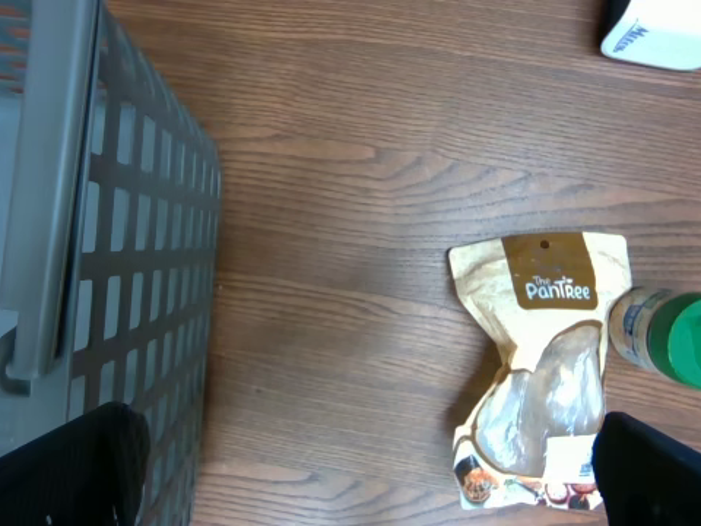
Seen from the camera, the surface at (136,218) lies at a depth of 21.0 centimetres.
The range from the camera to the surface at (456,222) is 40.3 centimetres.
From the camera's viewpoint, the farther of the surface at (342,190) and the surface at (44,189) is the surface at (342,190).
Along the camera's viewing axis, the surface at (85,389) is 16.7 centimetres out.
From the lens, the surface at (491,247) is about 38.3 centimetres away.
